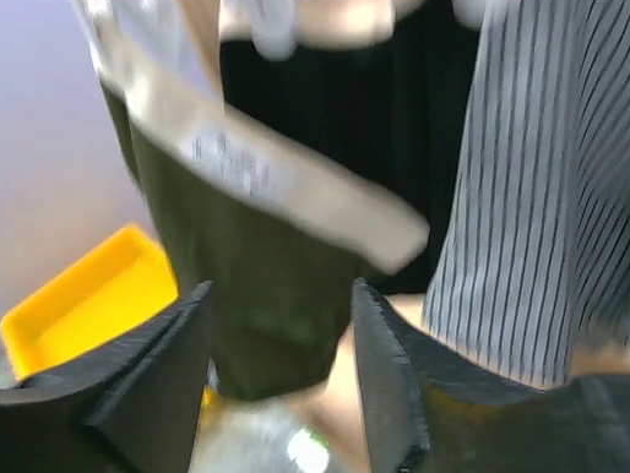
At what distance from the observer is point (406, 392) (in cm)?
7.3

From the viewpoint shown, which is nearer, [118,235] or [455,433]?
[455,433]

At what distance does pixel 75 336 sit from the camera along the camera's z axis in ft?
2.358

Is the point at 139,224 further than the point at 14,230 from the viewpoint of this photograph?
Yes

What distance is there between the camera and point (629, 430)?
0.105 ft

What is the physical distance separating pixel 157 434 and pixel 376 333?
4.8cm

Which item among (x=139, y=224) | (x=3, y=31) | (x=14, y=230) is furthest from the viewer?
(x=139, y=224)

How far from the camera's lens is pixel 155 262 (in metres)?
0.782

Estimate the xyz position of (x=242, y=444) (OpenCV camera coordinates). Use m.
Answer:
(-0.078, 0.222, 0.511)

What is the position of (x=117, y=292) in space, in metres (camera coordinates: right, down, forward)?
(-0.321, 0.090, 0.768)

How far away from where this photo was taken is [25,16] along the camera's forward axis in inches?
25.30

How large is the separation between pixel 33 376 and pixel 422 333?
73 millimetres

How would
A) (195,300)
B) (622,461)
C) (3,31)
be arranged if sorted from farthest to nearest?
(3,31), (195,300), (622,461)

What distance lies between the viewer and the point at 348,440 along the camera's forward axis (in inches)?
17.11

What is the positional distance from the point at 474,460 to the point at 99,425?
48mm

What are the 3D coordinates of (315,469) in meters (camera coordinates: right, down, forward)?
(0.000, 0.227, 0.468)

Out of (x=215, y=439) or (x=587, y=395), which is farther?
(x=215, y=439)

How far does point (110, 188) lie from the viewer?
31.38 inches

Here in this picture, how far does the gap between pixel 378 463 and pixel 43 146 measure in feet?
2.516

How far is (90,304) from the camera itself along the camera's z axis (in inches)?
30.19

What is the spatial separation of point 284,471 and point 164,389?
43.2cm

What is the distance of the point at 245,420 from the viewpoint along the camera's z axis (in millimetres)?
530

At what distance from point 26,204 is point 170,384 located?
75.3 cm
